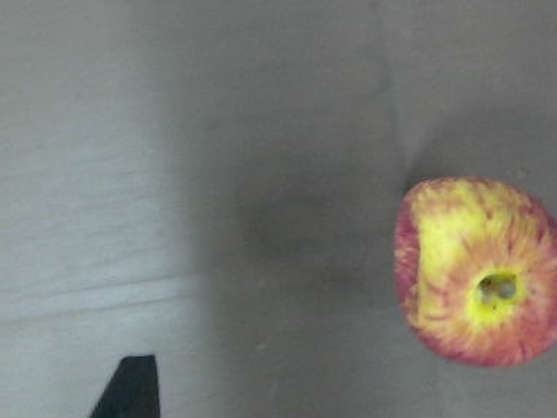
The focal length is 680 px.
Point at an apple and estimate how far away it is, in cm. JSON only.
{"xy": [485, 277], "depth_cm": 24.1}
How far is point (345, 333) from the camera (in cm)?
31.2
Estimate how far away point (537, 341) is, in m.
0.24
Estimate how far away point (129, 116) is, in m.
0.30
